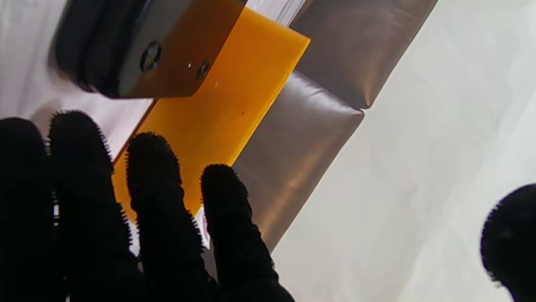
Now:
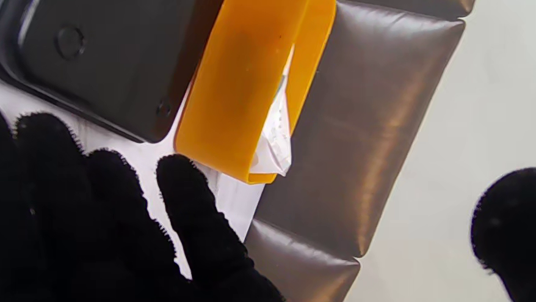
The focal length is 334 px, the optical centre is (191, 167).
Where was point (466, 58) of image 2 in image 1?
[358, 145]
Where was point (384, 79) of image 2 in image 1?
[294, 142]
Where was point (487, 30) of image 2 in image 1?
[377, 126]
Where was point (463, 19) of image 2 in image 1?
[363, 111]
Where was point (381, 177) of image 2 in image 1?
[271, 230]
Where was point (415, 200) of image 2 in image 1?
[294, 256]
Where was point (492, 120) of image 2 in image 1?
[365, 201]
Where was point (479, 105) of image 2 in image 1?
[358, 186]
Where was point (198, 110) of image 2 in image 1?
hidden
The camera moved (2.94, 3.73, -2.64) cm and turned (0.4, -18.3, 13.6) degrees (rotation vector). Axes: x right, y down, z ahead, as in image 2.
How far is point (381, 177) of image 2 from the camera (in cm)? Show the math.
Match in image 1: (271, 230)
Lens distortion: small
Corrected for the turn = (271, 230) rotated by (-0.4, 18.3, -13.6) degrees = (413, 204)
Disparity in x = 413 - 381 = 32 px
Pixels from centre = 413 - 191 = 222 px
Depth = (focal length * move right - pixels from centre * move ahead) / disparity = (334 * 2.94 - 222 * (-2.64)) / 32 = (981.96 - (-586.08)) / 32 = 1568.04 / 32 = 49.0 cm
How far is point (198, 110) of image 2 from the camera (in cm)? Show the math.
Match in image 1: hidden, so can't triangulate
Depth by eye ≈ 23.6 cm
